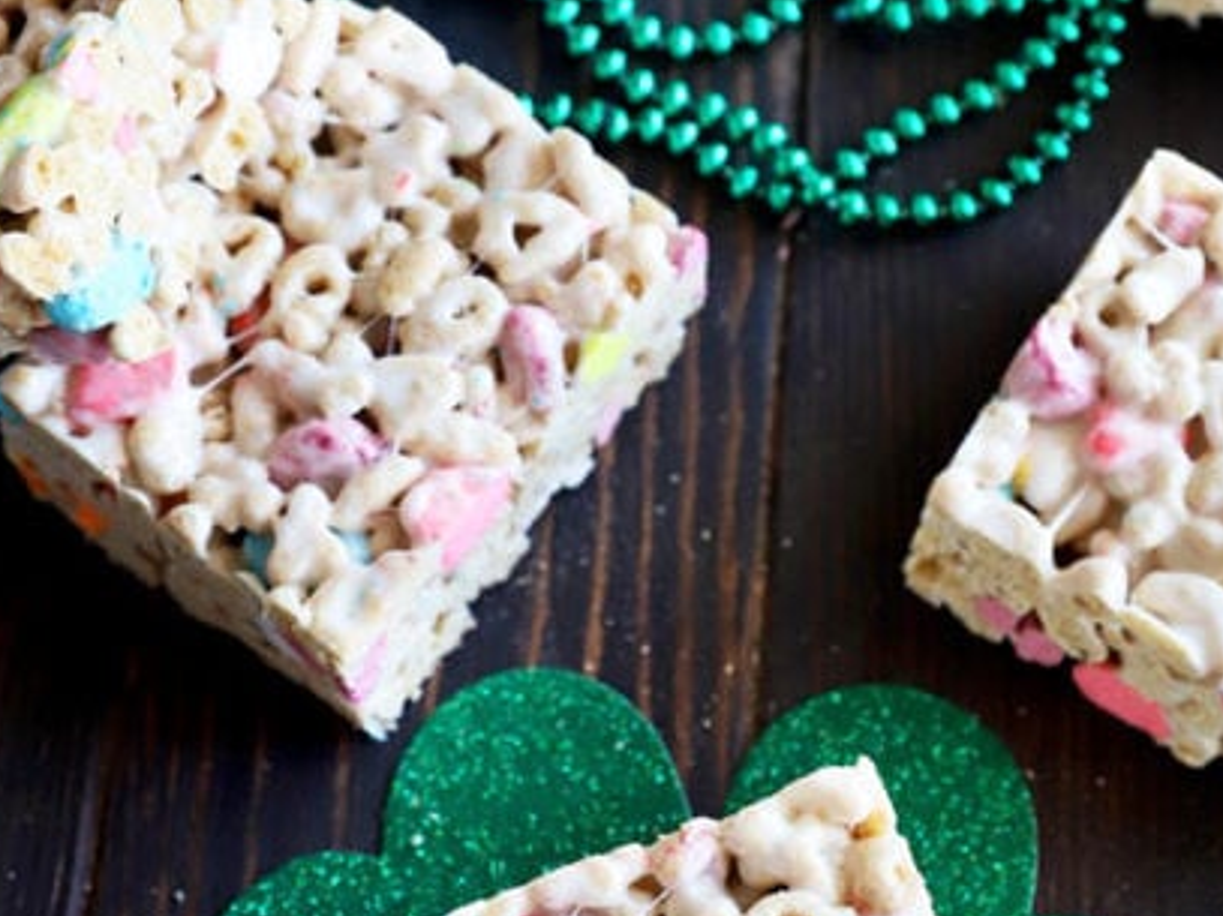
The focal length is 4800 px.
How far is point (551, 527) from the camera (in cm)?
54.7
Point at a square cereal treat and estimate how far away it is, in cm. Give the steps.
Position in the image: (368, 364)
Opposite edges: (181, 605), (560, 130)
Size in pixels = √((560 - 181)² + (605 - 130)²) = 608 px
Actual size ≈ 6.5 cm
Depth = focal length · actual size / size in pixels = 4800 · 6.5 / 608 = 51.3 cm
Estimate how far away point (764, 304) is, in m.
0.56
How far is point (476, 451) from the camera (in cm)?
51.1
